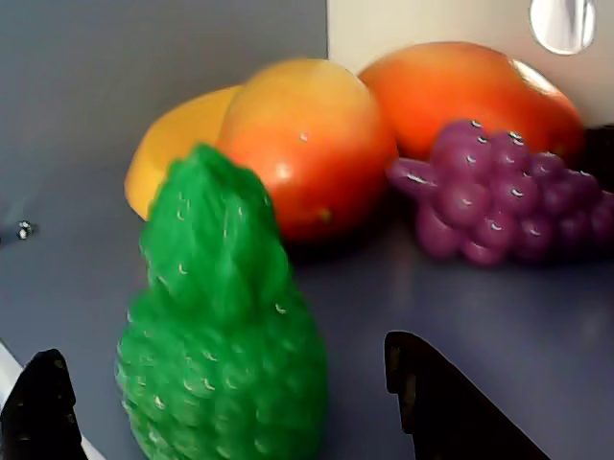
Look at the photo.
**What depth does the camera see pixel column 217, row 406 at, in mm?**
97mm

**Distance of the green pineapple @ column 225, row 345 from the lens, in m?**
0.098m

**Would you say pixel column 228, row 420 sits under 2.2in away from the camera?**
No

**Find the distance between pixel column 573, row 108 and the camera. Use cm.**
23.1cm

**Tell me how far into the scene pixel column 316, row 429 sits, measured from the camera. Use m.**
0.109m

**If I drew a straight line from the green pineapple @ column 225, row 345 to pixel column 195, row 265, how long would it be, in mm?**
14mm

